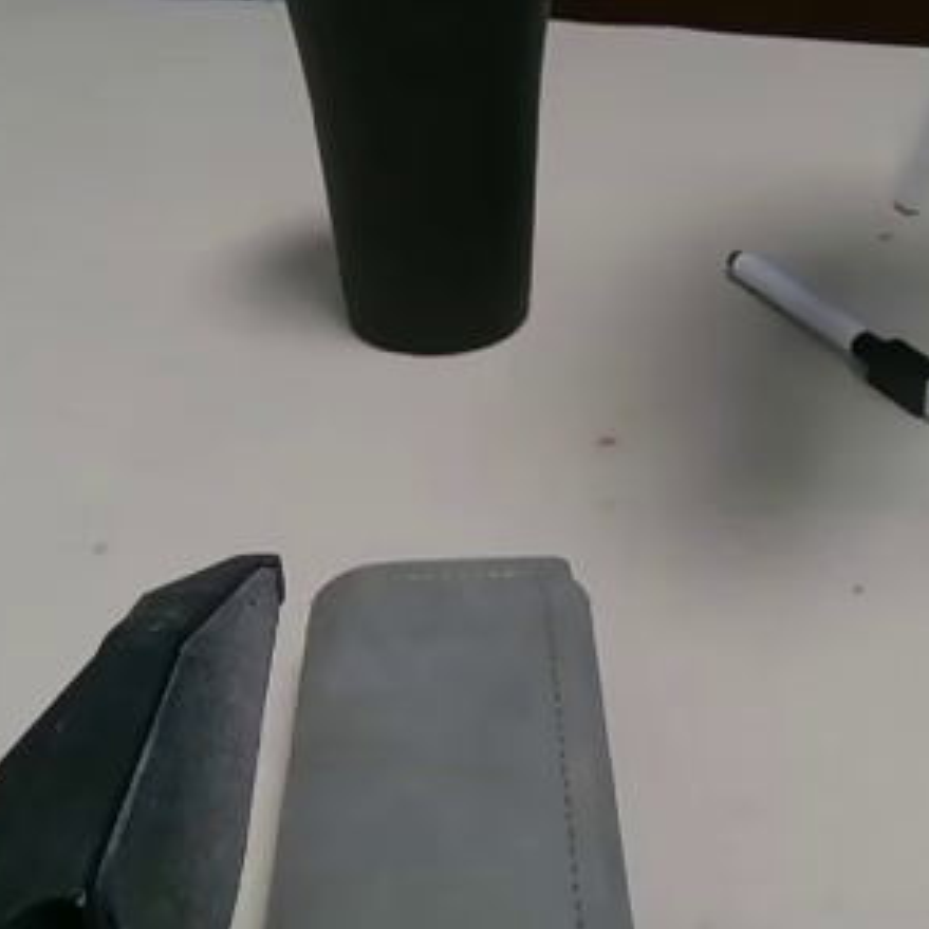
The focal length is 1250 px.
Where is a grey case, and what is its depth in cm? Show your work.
Position in the image: (445, 905)
Edges: (274, 886), (626, 886)
Size in pixels = 626 - 274 = 352 px
True size ~ 5.6 cm
Distance = focal length * true size / size in pixels = 1250 * 5.6 / 352 = 19.9 cm
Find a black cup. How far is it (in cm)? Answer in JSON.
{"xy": [426, 58], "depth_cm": 32.5}
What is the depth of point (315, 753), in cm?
21.6
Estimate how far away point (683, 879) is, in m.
0.221
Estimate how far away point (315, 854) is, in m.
0.197
